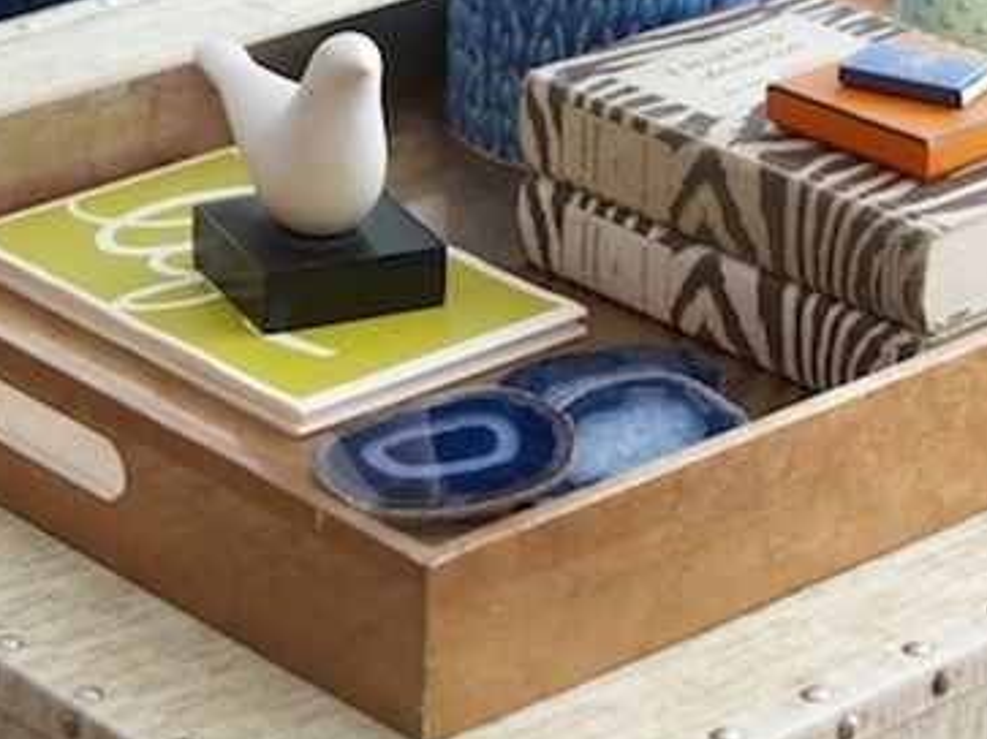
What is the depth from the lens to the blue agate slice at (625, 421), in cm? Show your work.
Opposite edges: (559, 489), (744, 411)
Actual size across the view ~ 7.9 cm
Size in the image = sqrt((744 - 559)**2 + (489 - 411)**2) = 201 px
Focal length ~ 6310 px
Distance from the camera = focal length * actual size / size in the image = 6310 * 7.9 / 201 = 248.0 cm
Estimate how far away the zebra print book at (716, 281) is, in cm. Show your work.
Opposite edges: (516, 202), (898, 363)
Actual size across the view ~ 17.0 cm
Size in the image = sqrt((898 - 516)**2 + (363 - 202)**2) = 415 px
Distance from the camera = focal length * actual size / size in the image = 6310 * 17.0 / 415 = 258.5 cm
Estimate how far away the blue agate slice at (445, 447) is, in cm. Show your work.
Opposite edges: (328, 493), (570, 421)
Actual size across the view ~ 9.6 cm
Size in the image = sqrt((570 - 328)**2 + (493 - 421)**2) = 252 px
Distance from the camera = focal length * actual size / size in the image = 6310 * 9.6 / 252 = 240.4 cm
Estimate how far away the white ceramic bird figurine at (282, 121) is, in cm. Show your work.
Opposite edges: (334, 34), (334, 236)
Actual size across the view ~ 8.1 cm
Size in the image = 236 - 34 = 202 px
Distance from the camera = focal length * actual size / size in the image = 6310 * 8.1 / 202 = 253.0 cm
